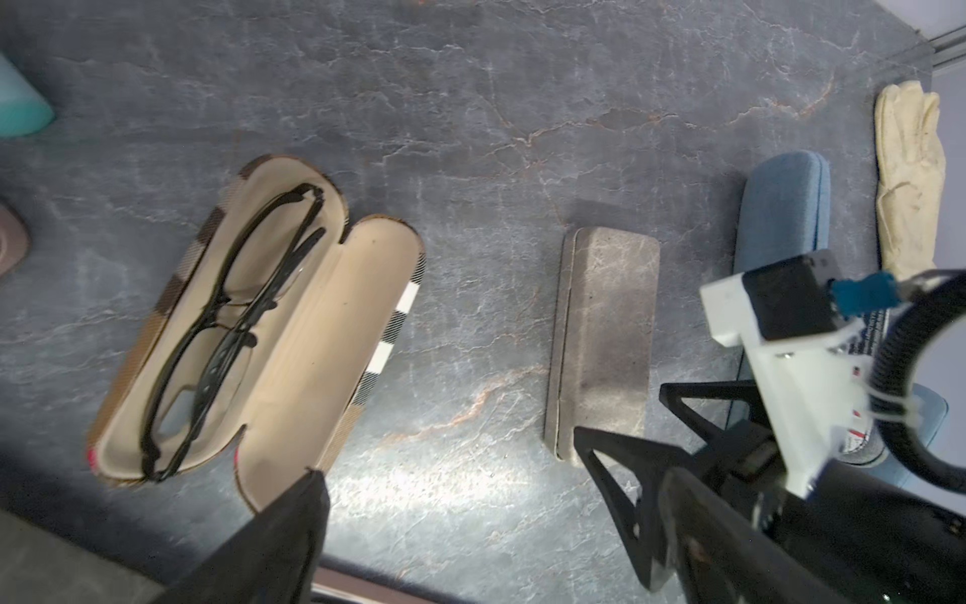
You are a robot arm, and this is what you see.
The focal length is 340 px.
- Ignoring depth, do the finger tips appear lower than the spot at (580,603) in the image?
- No.
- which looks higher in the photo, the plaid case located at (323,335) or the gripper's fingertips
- The plaid case located at (323,335) is higher in the photo.
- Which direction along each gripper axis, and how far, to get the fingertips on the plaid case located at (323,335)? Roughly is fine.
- Shift 10 centimeters to the left, 2 centimeters down and 11 centimeters forward.
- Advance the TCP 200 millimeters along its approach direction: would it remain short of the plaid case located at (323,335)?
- no
